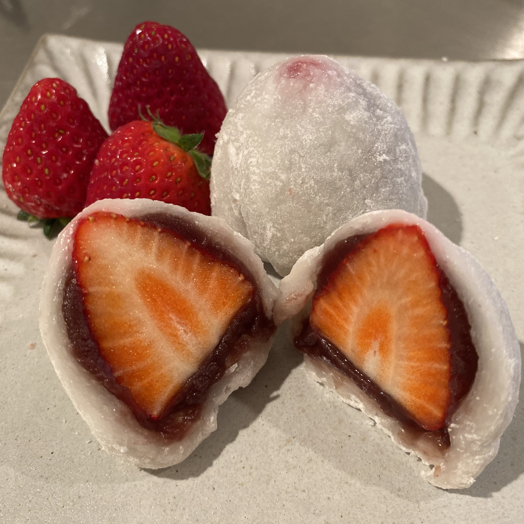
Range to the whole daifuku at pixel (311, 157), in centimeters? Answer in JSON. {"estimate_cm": 14.4}
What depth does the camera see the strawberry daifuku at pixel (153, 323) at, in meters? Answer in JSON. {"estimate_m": 0.133}
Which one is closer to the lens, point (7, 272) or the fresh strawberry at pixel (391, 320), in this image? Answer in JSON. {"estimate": "fresh strawberry at pixel (391, 320)"}
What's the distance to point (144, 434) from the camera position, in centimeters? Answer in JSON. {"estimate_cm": 13.3}
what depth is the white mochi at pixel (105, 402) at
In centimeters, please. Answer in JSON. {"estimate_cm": 13.1}
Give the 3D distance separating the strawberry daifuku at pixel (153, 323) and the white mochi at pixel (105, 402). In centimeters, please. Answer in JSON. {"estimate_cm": 1.9}
